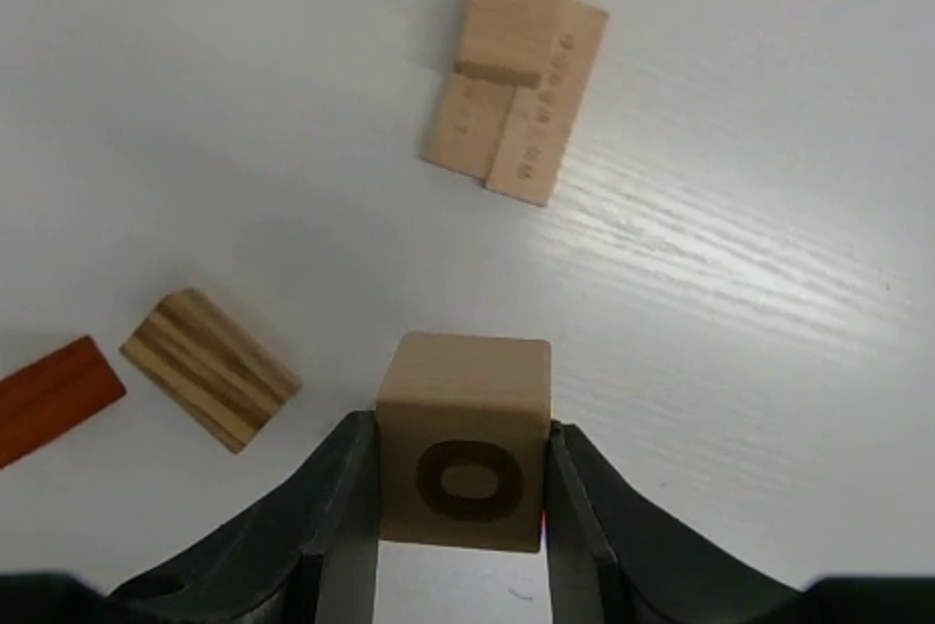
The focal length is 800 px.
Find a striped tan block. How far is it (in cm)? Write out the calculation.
Position in the image: (190, 348)
Edges: (150, 313), (269, 418)
Span in the image = √((269 - 150)² + (418 - 313)²) = 159 px
True span ≈ 5.9 cm
Depth = focal length · true span / span in the image = 800 · 5.9 / 159 = 29.7 cm
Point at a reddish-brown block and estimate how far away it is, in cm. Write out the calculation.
Position in the image: (15, 417)
Edges: (19, 370), (55, 438)
Span in the image = √((55 - 19)² + (438 - 370)²) = 77 px
True span ≈ 3.0 cm
Depth = focal length · true span / span in the image = 800 · 3.0 / 77 = 31.2 cm
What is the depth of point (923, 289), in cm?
31.5
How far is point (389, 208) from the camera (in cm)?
31.7
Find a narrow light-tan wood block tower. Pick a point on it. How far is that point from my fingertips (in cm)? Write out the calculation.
Where the fingertips would meet: at (458, 433), depth ≈ 14.9 cm
Narrow light-tan wood block tower: at (462, 399), depth ≈ 13.1 cm
Ahead = object depth - fingertip depth = 13.1 - 14.9 = -1.8 cm
Right of the fingertips ≈ 0.1 cm
Down from the fingertips ≈ -0.8 cm
Total distance = √(ahead² + right² + down²) = √((-1.8)² + 0.1² + (-0.8)²) = 2.0 cm
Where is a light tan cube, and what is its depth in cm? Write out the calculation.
Position in the image: (511, 13)
Edges: (466, 19), (552, 37)
Span in the image = √((552 - 466)² + (37 - 19)²) = 88 px
True span ≈ 2.9 cm
Depth = focal length · true span / span in the image = 800 · 2.9 / 88 = 26.4 cm
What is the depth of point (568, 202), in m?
0.314
